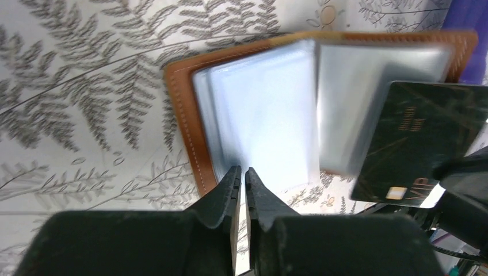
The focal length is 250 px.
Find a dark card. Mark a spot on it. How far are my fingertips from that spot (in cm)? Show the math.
Where the fingertips would meet: pixel (241, 171), depth ≈ 14.9 cm
Dark card: pixel (434, 113), depth ≈ 13.1 cm
Ahead = object depth − fingertip depth = 13.1 − 14.9 = -1.8 cm
Right of the fingertips ≈ 10.4 cm
Down from the fingertips ≈ -3.3 cm
Total distance = √(ahead² + right² + down²) = √((-1.8)² + 10.4² + (-3.3)²) = 11.1 cm
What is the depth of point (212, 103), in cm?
12.7
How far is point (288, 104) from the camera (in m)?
0.141
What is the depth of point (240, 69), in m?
0.124
